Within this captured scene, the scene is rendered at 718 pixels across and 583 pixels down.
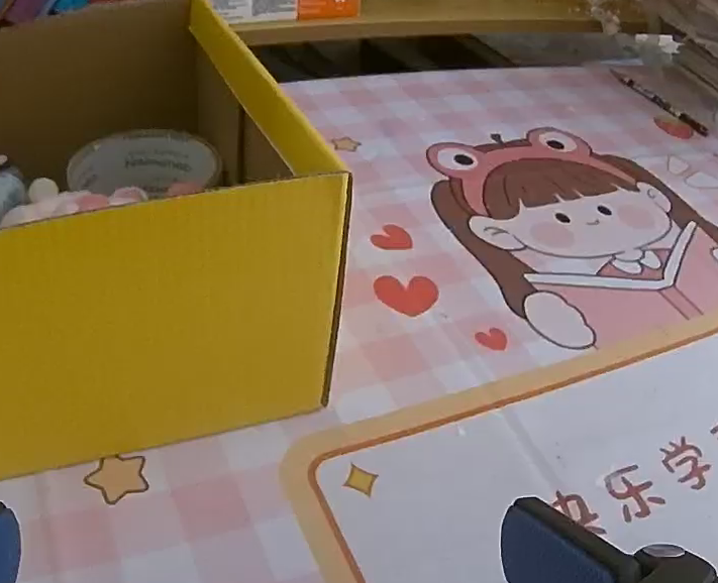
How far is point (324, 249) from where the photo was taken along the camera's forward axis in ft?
0.858

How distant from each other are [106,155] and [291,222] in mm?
192

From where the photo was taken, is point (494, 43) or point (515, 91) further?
point (494, 43)

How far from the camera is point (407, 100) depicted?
0.570m

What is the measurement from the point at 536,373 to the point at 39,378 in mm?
224

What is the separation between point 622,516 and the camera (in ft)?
0.960

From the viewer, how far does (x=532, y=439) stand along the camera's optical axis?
321 mm

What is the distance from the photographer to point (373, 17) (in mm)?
605

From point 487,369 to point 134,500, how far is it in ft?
0.562

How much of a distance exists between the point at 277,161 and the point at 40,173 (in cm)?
18.4

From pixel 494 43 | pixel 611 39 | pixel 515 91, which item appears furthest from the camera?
pixel 494 43

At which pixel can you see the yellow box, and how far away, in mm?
(19,316), 226 mm

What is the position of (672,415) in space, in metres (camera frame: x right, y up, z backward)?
(0.153, -0.058, -0.341)

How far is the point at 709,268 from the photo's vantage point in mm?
442

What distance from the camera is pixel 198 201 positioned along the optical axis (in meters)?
0.228

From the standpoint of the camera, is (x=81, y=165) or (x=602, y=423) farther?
(x=81, y=165)

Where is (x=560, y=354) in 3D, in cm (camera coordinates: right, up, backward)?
(10.1, -3.0, -36.6)

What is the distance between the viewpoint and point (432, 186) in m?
0.474
